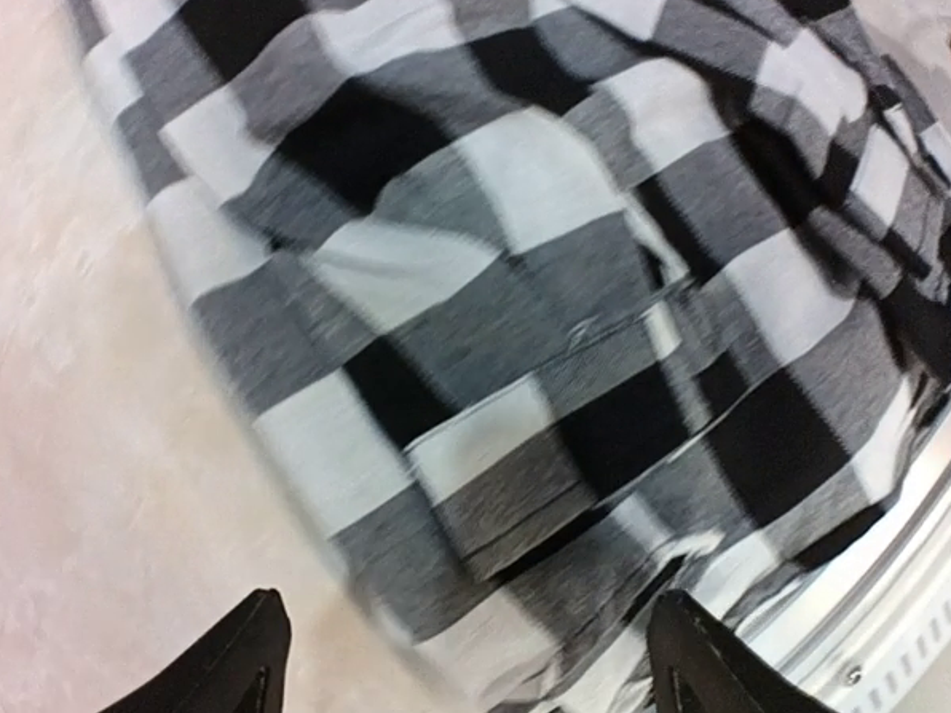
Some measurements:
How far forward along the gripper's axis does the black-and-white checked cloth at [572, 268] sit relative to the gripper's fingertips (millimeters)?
Depth-wise, along the approach, the black-and-white checked cloth at [572, 268] lies in front of the fingers by 85 millimeters.
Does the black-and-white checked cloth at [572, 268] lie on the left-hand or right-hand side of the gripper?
From the hand's current position, the black-and-white checked cloth at [572, 268] is to the right.
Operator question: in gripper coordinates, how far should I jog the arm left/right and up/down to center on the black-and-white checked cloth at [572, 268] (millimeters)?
Aligning the claw with the black-and-white checked cloth at [572, 268] in the end effector's frame takes 29 millimeters to the right and 43 millimeters up.
